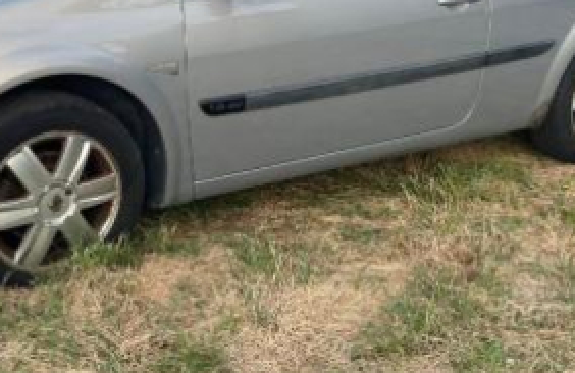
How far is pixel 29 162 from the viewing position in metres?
3.30

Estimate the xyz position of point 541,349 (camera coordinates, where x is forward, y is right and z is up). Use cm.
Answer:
(327, 76, -49)

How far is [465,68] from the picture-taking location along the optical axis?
421 cm

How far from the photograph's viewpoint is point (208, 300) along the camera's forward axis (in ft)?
11.3

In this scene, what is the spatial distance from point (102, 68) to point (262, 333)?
952 millimetres

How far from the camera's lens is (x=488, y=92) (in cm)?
435

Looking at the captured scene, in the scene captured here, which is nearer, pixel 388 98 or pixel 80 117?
pixel 80 117

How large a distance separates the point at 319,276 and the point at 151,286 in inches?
22.5

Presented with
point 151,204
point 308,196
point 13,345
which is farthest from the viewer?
point 308,196

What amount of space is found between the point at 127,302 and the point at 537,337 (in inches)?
49.8

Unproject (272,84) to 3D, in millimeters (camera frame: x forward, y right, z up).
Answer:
(3692, -53, 352)

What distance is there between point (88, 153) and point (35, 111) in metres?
0.24

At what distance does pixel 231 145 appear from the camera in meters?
3.70

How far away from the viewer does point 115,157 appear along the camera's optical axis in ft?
11.3

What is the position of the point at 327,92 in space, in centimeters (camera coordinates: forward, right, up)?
(384, 14, 34)

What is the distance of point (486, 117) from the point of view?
4411 millimetres

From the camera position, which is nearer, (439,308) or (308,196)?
(439,308)

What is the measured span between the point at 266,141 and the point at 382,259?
0.59 meters

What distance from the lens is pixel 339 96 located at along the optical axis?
12.7ft

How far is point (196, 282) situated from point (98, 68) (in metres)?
0.78

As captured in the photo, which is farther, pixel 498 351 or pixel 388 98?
pixel 388 98

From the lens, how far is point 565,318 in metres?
3.47

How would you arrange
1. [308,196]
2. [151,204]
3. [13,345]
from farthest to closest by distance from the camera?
[308,196] → [151,204] → [13,345]
